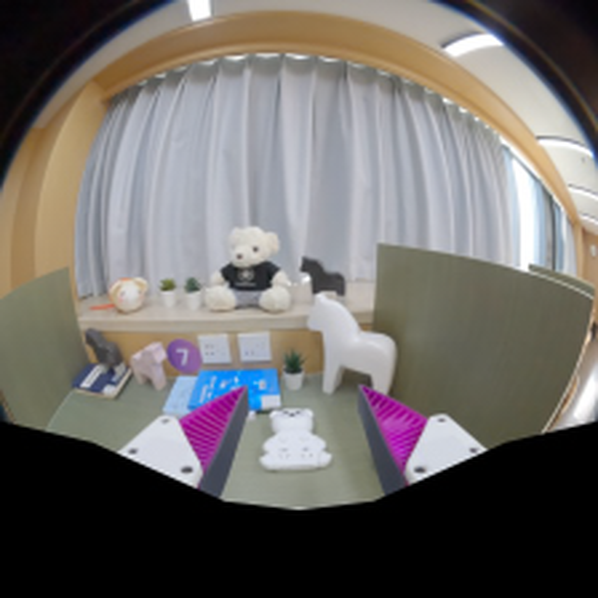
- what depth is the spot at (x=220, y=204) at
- In this image, the depth of the spot at (x=220, y=204) is roughly 91.2 cm.
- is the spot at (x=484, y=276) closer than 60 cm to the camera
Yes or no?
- Yes
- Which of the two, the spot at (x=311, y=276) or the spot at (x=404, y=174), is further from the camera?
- Of the spot at (x=311, y=276) and the spot at (x=404, y=174), the one sitting further away is the spot at (x=404, y=174).
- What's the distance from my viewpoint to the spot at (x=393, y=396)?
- The image puts the spot at (x=393, y=396) at a depth of 54.5 cm.
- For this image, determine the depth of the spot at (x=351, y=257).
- Looking through the camera, the spot at (x=351, y=257) is about 108.8 cm away.
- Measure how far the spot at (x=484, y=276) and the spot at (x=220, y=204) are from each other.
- Between the spot at (x=484, y=276) and the spot at (x=220, y=204), the distance is 97.0 cm.
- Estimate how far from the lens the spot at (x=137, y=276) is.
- The camera sees the spot at (x=137, y=276) at a depth of 91.0 cm.
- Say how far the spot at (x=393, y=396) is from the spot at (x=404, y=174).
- Going straight from the spot at (x=393, y=396) to the spot at (x=404, y=174) covers 105.3 cm.
